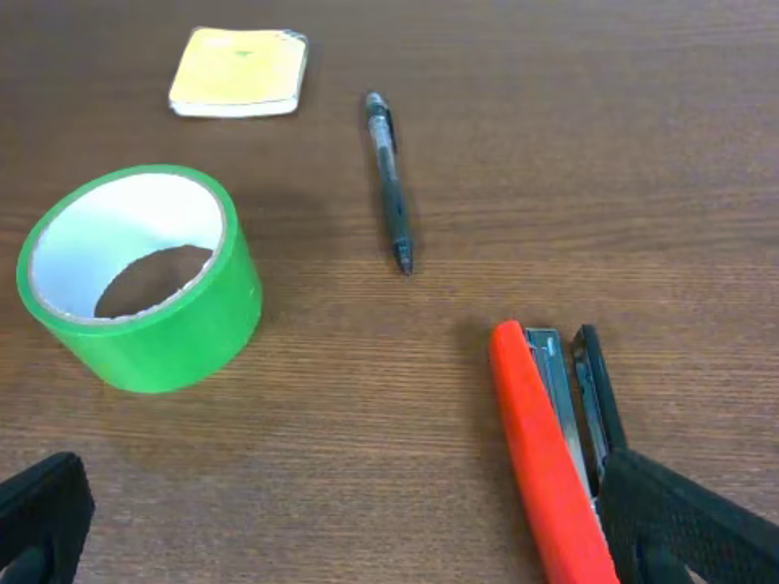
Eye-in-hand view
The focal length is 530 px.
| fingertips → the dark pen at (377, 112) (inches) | 10 |
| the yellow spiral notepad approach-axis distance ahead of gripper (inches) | 12 |
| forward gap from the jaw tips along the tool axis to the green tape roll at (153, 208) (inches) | 7 |
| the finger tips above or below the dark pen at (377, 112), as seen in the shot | below |
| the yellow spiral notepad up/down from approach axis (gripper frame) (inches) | 2 up |
